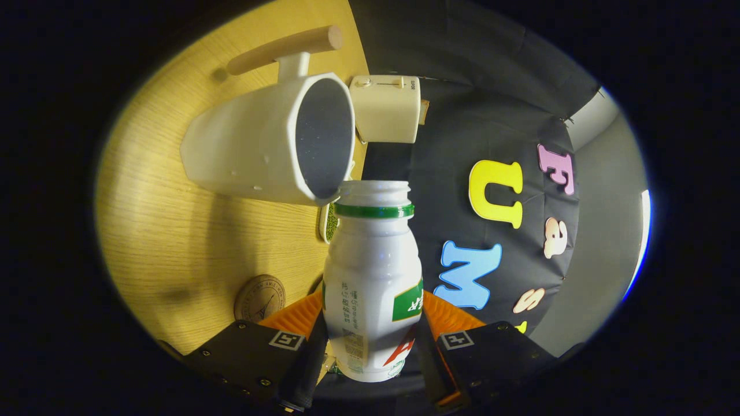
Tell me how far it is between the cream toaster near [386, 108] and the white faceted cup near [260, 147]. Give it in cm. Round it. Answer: About 36 cm, straight-line.
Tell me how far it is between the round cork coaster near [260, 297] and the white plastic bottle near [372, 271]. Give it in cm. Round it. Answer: About 17 cm, straight-line.
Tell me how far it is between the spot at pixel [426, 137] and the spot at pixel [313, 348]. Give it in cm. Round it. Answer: About 87 cm, straight-line.
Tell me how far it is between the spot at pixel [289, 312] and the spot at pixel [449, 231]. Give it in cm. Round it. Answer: About 70 cm, straight-line.
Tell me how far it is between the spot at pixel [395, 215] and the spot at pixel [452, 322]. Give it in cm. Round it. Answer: About 8 cm, straight-line.
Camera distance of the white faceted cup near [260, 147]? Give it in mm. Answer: It's roughly 61 mm from the lens.
